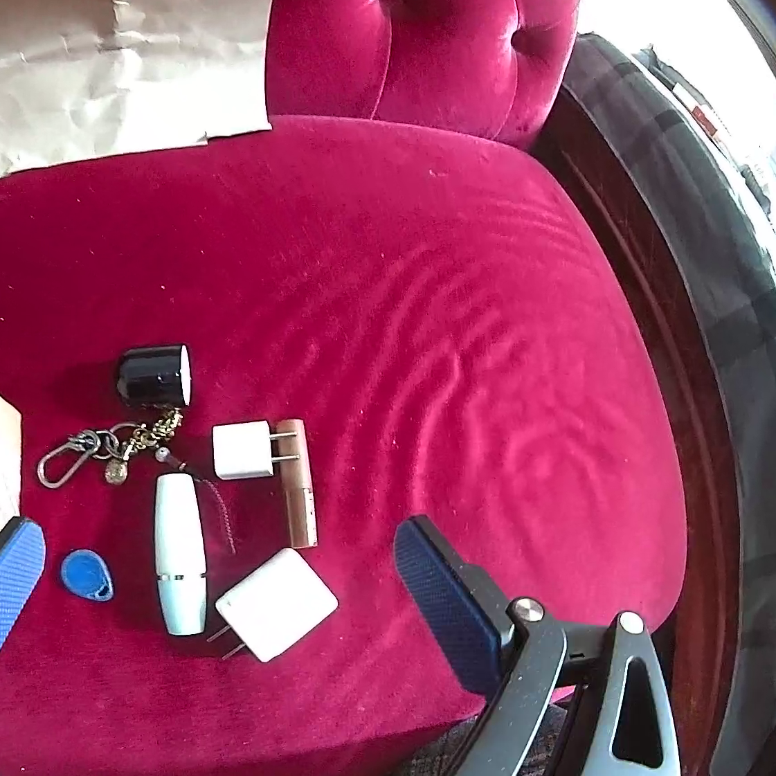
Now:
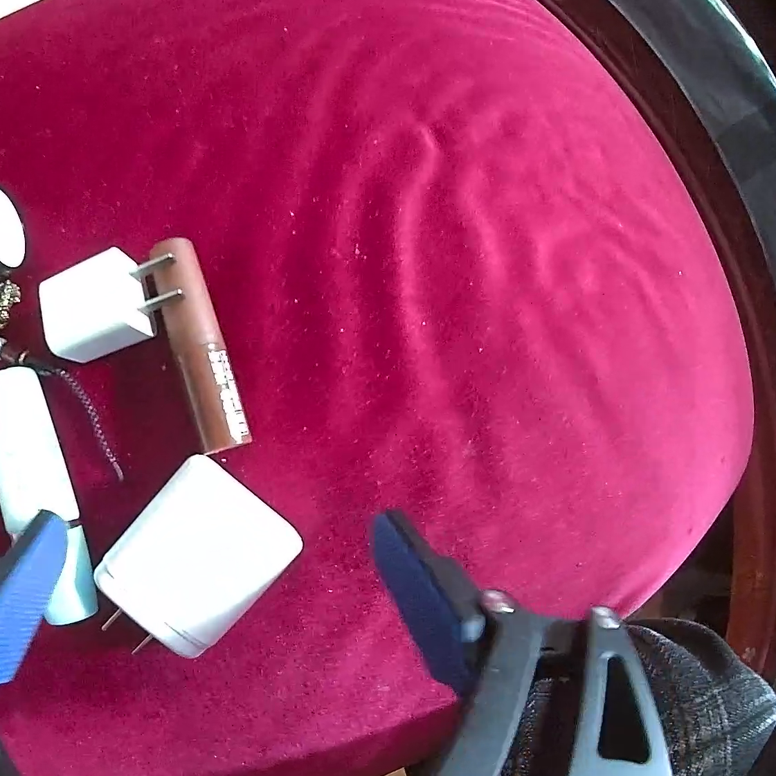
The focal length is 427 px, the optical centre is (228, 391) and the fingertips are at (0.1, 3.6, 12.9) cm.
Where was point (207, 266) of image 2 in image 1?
[308, 438]
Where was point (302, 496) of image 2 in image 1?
[340, 580]
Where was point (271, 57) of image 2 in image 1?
[369, 280]
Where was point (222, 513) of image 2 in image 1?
[298, 582]
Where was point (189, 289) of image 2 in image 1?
[300, 454]
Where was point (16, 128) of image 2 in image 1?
[182, 280]
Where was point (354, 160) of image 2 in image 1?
[406, 378]
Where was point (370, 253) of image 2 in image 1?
[402, 444]
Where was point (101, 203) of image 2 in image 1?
[245, 374]
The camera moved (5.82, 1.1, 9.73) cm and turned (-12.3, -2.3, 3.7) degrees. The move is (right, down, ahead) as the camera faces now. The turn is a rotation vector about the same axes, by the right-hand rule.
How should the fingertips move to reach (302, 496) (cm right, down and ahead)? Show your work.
In image 1: (340, 580)
Lens distortion: too large to triangulate
Depth ≈ 13.5 cm
Right of the camera = (x − centre x) × depth ÷ focal length = (302 − 228) × 13.5 ÷ 427 = 2.3 cm
Down from the camera = (y − centre y) × depth ÷ focal length = (496 − 391) × 13.5 ÷ 427 = 3.3 cm
From the fingertips = (right, down, depth) − fingertips = (2.3, 3.3, 13.5) − (0.1, 3.6, 12.9) = (2.2, -0.3, 0.6) cm
Between the fingers? maybe
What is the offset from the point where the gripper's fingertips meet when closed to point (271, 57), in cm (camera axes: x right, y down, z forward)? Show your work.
In image 1: (369, 280)
Lens distortion: too large to triangulate
Depth ≈ 15.6 cm
Right of the camera ≈ 2.1 cm
Down from the camera ≈ -15.9 cm
From the fingertips = (right, down, depth) − fingertips = (2.1, -15.9, 15.6) − (0.1, 3.6, 12.9) = (2.0, -19.5, 2.7) cm
Between the fingers? no
